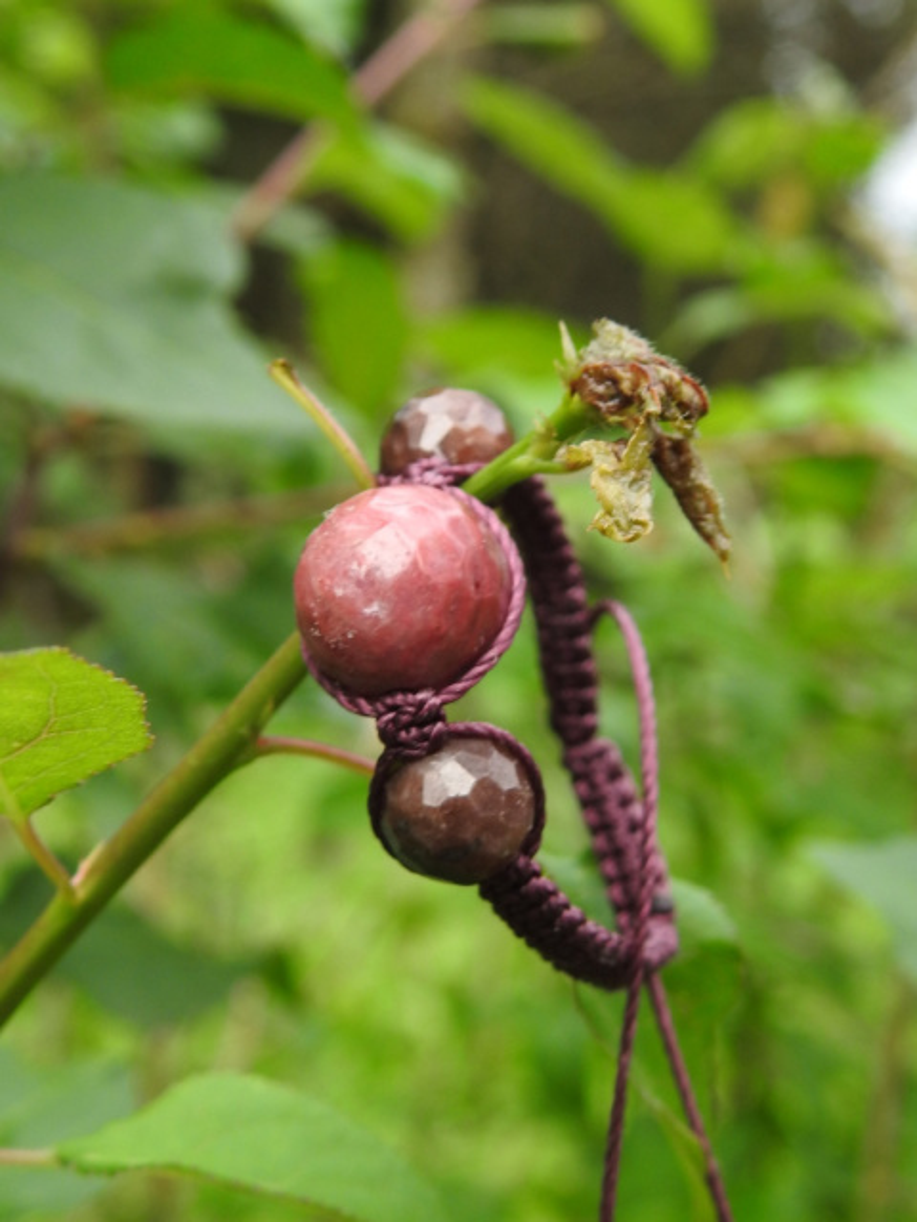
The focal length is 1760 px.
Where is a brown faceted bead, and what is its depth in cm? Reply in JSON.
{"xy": [459, 810], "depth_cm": 13.6}
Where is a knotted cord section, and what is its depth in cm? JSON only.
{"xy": [585, 772], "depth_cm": 15.9}
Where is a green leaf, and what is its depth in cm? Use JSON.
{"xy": [260, 1150], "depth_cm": 16.5}
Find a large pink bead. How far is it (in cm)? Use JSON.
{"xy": [400, 590], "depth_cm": 13.5}
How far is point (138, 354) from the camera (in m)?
0.238
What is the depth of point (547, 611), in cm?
15.7
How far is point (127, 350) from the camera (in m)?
0.237
